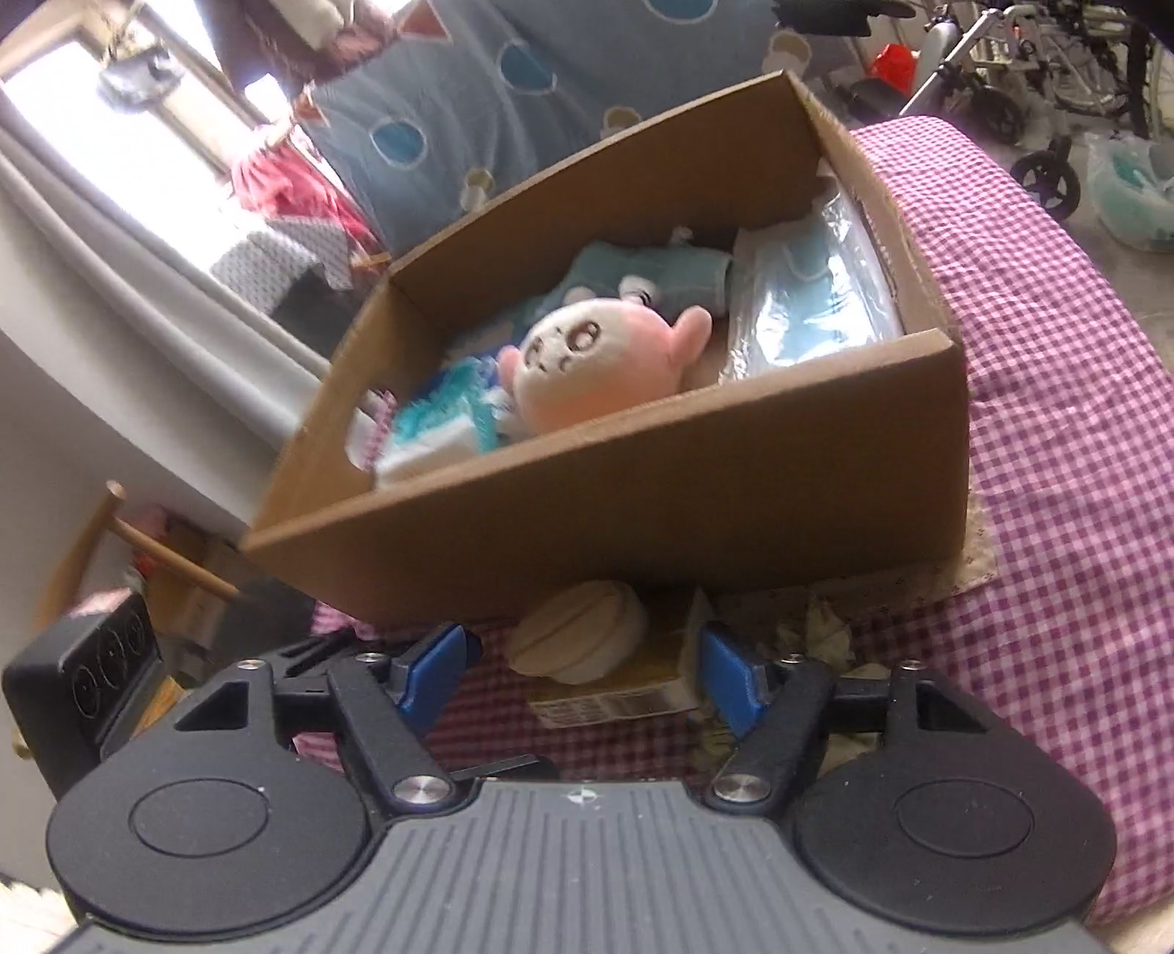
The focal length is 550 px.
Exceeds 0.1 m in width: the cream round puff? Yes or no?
no
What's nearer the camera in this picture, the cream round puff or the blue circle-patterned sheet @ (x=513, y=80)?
cream round puff
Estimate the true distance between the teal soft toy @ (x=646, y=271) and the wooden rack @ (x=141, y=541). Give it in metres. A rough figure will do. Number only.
0.78
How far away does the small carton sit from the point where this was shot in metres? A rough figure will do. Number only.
0.19
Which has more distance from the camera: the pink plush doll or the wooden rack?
wooden rack
